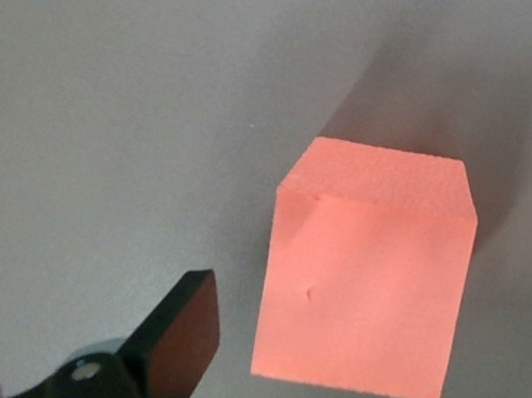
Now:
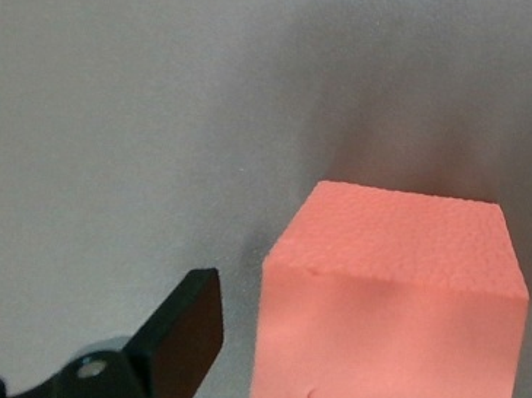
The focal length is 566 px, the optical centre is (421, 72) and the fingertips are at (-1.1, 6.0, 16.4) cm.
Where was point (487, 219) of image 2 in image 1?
[452, 170]
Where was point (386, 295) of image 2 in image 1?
[369, 217]
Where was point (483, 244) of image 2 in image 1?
[446, 186]
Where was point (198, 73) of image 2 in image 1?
[219, 45]
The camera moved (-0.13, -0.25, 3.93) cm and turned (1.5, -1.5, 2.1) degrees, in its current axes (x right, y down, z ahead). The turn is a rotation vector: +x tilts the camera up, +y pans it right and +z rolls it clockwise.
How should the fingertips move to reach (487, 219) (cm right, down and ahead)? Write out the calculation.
Match in image 1: (452, 170)
Lens distortion: small
With the camera's turn undone = (452, 170) rotated by (-1.5, 1.5, -2.1) degrees = (471, 184)
Disparity in y = 184 - 219 = -35 px
Pixels from centre = 184 - 72 = 112 px
Depth = (focal length * move down - pixels from centre * move ahead) / disparity = (566 * (-0.25) - 112 * 3.93) / (-35) = (-141.5 - 440.16) / (-35) = -581.66 / (-35) = 16.6 cm
Right of the camera = (x - centre x) * depth / focal length = (487 - 421) * 16.6 / 566 = 1.9 cm
Down from the camera = (y - centre y) * depth / focal length = (219 - 72) * 16.6 / 566 = 4.3 cm
Offset = (right, down, depth) - fingertips = (1.9, 4.3, 16.6) - (-1.1, 6.0, 16.4) = (3.0, -1.7, 0.2) cm
Between the fingers? maybe
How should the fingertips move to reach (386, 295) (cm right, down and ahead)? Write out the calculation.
Match in image 1: (369, 217)
Lens distortion: small
With the camera's turn undone = (369, 217) rotated by (-1.5, 1.5, -2.1) degrees = (389, 234)
Disparity in y = 234 - 295 = -61 px
Pixels from centre = 234 - 72 = 162 px
Depth = (focal length * move down - pixels from centre * move ahead) / disparity = (566 * (-0.25) - 162 * 3.93) / (-61) = (-141.5 - 636.66) / (-61) = -778.16 / (-61) = 12.8 cm
Right of the camera = (x - centre x) * depth / focal length = (386 - 421) * 12.8 / 566 = -0.8 cm
Down from the camera = (y - centre y) * depth / focal length = (295 - 72) * 12.8 / 566 = 5.0 cm
Offset = (right, down, depth) - fingertips = (-0.8, 5.0, 12.8) - (-1.1, 6.0, 16.4) = (0.3, -1.0, -3.6) cm
Between the fingers? maybe
